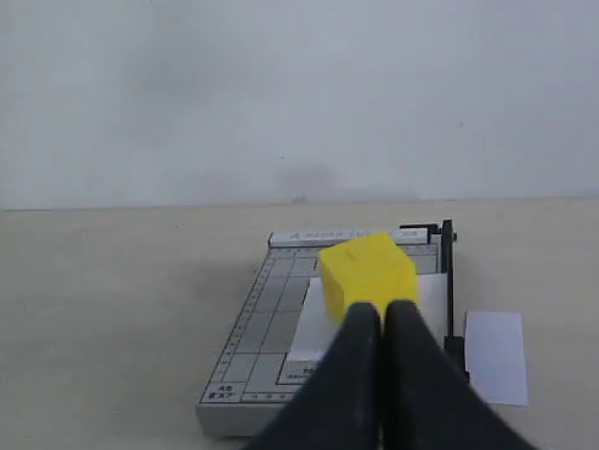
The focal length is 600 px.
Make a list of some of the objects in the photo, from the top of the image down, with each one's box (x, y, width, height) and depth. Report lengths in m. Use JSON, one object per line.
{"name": "yellow cube", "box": [318, 232, 101, 89], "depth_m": 0.462}
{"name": "white paper", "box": [287, 273, 160, 89], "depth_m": 0.500}
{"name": "white paper", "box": [465, 311, 63, 95], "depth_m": 0.496}

